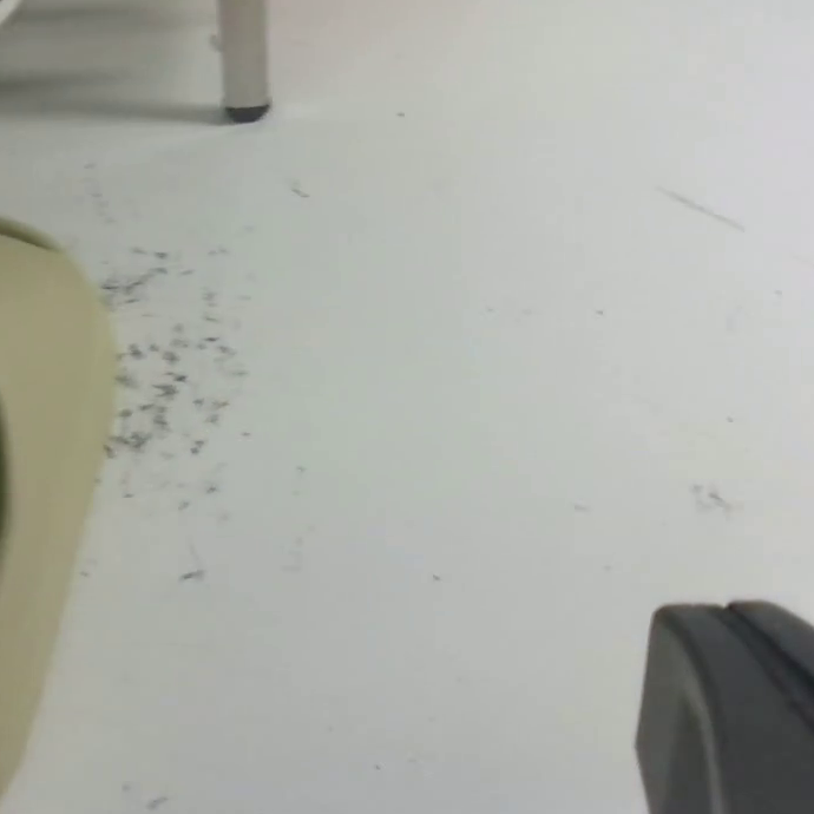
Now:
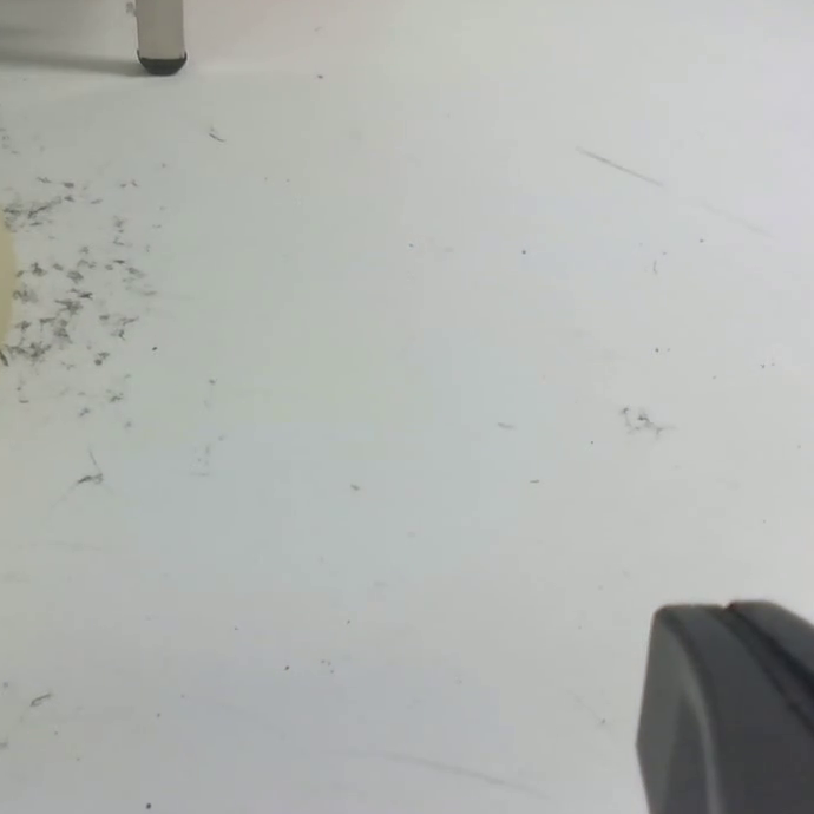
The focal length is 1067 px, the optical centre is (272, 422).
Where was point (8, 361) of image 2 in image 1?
[113, 453]
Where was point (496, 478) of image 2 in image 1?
[570, 568]
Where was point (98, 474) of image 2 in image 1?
[200, 570]
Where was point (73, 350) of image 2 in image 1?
[172, 439]
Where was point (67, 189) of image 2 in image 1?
[160, 260]
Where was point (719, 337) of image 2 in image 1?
[795, 406]
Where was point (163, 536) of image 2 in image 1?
[260, 633]
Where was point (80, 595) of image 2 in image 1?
[189, 695]
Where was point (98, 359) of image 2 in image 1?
[194, 447]
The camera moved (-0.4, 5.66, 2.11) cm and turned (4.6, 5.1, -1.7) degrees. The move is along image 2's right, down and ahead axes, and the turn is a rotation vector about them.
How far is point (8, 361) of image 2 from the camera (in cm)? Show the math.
Same point in image 1: (113, 453)
Lens distortion: small
With the camera's turn undone = (113, 453) rotated by (-4.6, -5.1, 1.7) degrees = (11, 534)
Disparity in y = 534 - 361 = 173 px
Pixels from centre = 534 - 422 = 112 px
Depth = (focal length * move down - pixels from centre * move ahead) / disparity = (1067 * 5.66 - 112 * 2.11) / 173 = (6039.22 - 236.32) / 173 = 5802.9 / 173 = 33.5 cm
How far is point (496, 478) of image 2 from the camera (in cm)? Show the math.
Same point in image 1: (570, 568)
Lens distortion: small
With the camera's turn undone = (570, 568) rotated by (-4.6, -5.1, 1.7) degrees = (468, 660)
Disparity in y = 660 - 478 = 182 px
Pixels from centre = 660 - 422 = 238 px
Depth = (focal length * move down - pixels from centre * move ahead) / disparity = (1067 * 5.66 - 238 * 2.11) / 182 = (6039.22 - 502.18) / 182 = 5537.04 / 182 = 30.4 cm
